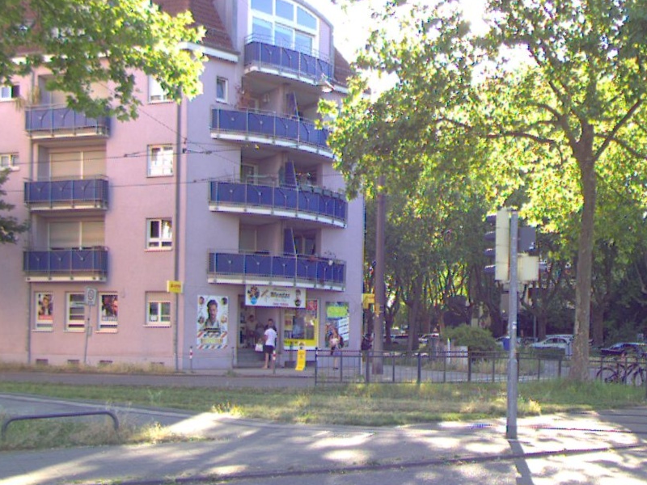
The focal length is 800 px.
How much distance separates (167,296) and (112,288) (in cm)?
261

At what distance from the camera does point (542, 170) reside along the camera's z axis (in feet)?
76.2

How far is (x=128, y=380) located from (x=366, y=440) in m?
13.5

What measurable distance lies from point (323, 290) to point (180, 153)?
27.9 ft

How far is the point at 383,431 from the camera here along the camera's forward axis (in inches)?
482

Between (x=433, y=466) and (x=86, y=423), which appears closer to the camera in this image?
(x=433, y=466)

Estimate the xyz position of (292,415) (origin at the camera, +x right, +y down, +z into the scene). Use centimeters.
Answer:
(-56, 303, 1432)

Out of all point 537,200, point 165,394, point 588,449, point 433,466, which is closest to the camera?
point 433,466

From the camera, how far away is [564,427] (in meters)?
12.7

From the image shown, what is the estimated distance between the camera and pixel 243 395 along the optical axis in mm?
18138

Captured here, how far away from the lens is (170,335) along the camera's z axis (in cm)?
3102

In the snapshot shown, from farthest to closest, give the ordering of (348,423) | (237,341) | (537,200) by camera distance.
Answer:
(237,341) → (537,200) → (348,423)

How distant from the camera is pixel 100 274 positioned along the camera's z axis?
3237 cm

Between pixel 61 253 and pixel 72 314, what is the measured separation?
2.41 meters

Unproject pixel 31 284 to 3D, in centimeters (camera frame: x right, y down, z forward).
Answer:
(-1185, 175, 3368)

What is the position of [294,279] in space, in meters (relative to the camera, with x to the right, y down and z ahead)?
(-1.18, 1.50, 33.33)

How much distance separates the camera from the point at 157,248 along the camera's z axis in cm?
3171

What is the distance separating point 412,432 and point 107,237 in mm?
22884

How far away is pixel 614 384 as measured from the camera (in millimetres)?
19294

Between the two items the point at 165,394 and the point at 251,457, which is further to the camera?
the point at 165,394

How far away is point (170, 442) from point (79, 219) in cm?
2425

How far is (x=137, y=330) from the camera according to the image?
31649 millimetres

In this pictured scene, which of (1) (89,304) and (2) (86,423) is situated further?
(1) (89,304)
